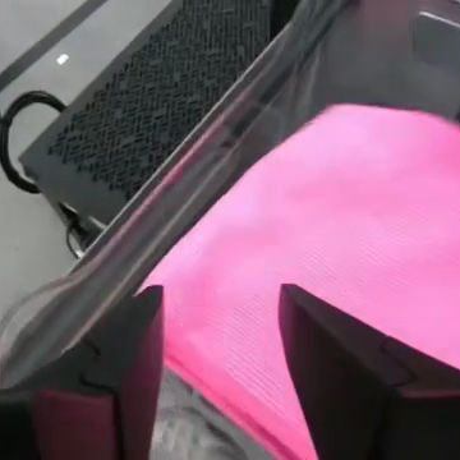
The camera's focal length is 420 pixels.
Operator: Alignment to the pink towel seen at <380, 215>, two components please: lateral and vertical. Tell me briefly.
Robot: It needs 7.5cm to the right and 0.1cm up.
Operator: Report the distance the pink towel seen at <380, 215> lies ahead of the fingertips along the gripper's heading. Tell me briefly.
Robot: 7.8cm from the fingertips.
